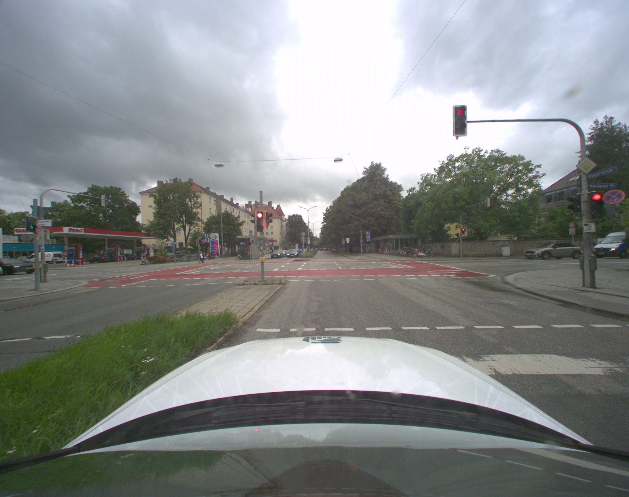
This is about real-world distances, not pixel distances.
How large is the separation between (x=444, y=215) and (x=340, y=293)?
24.7 m

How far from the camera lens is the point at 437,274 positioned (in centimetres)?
1254

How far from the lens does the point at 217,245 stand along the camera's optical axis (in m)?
46.9

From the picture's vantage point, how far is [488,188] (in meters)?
26.3

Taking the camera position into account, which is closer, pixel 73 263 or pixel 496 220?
pixel 496 220

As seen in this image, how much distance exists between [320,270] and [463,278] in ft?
27.5

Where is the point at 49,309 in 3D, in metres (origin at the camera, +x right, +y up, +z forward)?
(-8.14, -1.86, 7.11)

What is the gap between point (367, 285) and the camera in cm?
940

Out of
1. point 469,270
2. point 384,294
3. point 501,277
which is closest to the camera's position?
point 384,294

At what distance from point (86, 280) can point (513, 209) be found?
39771 millimetres

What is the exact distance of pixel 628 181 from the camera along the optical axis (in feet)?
96.0

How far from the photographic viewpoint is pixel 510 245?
88.6 feet

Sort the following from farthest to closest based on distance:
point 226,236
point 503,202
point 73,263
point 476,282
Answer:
point 226,236 → point 73,263 → point 503,202 → point 476,282

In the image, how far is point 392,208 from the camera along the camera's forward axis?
47.9m

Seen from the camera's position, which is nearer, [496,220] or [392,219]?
[496,220]

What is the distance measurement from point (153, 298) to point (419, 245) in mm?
34585

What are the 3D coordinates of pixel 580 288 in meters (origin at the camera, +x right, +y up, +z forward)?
(8.25, -1.30, 7.44)

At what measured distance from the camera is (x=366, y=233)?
4826 cm

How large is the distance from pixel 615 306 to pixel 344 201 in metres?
49.4

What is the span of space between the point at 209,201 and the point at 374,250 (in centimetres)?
4432

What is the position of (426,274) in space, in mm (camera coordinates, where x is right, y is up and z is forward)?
(5673, -1431, 12368)

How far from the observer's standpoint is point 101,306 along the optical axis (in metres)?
7.16

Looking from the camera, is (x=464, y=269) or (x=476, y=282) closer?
(x=476, y=282)
